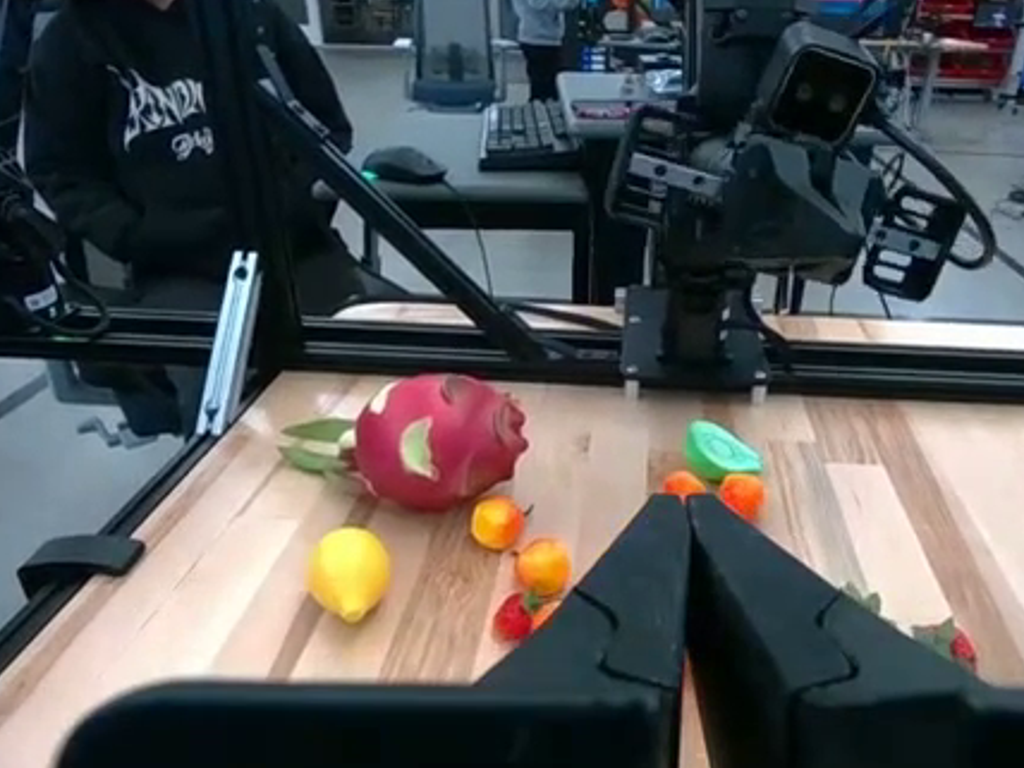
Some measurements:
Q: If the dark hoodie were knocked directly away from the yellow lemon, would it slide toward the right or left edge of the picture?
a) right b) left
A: b) left
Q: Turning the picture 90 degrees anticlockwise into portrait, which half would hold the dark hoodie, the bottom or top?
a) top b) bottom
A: b) bottom
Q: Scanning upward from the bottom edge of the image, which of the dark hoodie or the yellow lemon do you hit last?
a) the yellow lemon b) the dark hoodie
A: b) the dark hoodie
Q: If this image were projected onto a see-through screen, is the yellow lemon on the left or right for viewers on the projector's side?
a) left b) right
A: a) left
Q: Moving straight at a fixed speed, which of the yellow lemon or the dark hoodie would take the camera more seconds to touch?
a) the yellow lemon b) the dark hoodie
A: b) the dark hoodie
